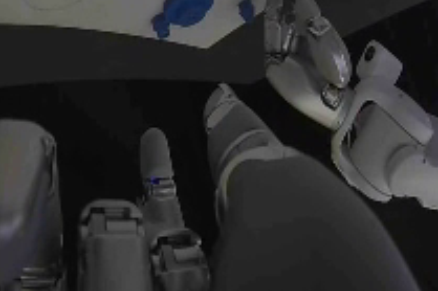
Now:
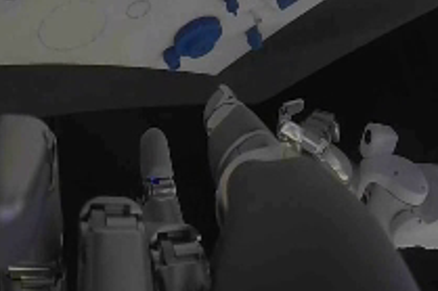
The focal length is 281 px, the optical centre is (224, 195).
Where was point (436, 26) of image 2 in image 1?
[433, 17]
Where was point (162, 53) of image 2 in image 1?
[151, 20]
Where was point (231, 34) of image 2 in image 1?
[223, 4]
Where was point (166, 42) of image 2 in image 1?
[155, 8]
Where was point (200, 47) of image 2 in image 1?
[190, 15]
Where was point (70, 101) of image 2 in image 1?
[55, 67]
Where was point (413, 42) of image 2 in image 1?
[409, 32]
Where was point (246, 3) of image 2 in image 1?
out of view
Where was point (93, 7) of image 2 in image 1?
out of view
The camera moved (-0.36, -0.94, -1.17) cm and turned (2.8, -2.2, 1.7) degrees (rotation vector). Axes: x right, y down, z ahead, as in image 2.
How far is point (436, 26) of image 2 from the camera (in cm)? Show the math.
In image 1: (433, 17)
Lens distortion: too large to triangulate
Estimated depth ≈ 98.4 cm
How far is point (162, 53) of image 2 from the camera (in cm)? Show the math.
In image 1: (151, 20)
Lens distortion: too large to triangulate
Estimated depth ≈ 33.6 cm
